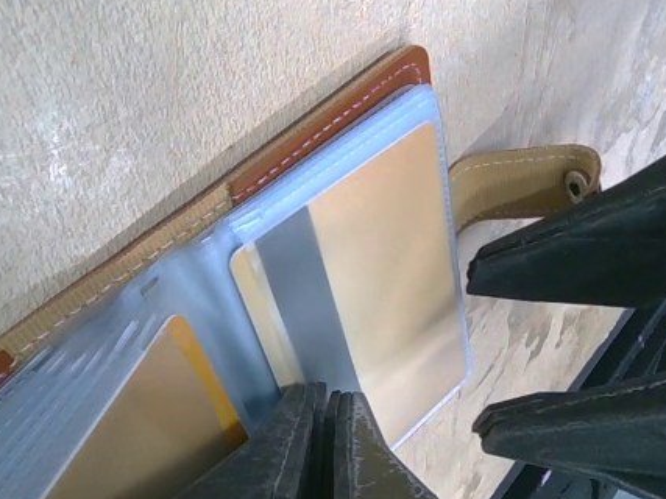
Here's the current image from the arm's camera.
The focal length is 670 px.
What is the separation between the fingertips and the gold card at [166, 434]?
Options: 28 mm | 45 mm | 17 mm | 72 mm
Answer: 45 mm
